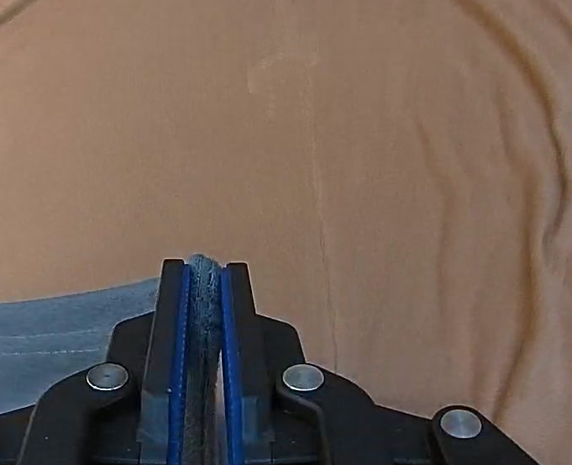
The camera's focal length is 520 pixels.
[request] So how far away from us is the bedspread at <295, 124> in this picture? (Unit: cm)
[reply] 29.7 cm.
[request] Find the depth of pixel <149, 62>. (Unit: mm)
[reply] The camera is 339 mm from pixel <149, 62>.
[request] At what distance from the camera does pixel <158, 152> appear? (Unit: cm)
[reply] 29.8 cm from the camera.
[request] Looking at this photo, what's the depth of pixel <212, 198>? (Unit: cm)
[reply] Roughly 27.9 cm.
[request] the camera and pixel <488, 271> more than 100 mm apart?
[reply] yes
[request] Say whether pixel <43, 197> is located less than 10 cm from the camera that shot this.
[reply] no
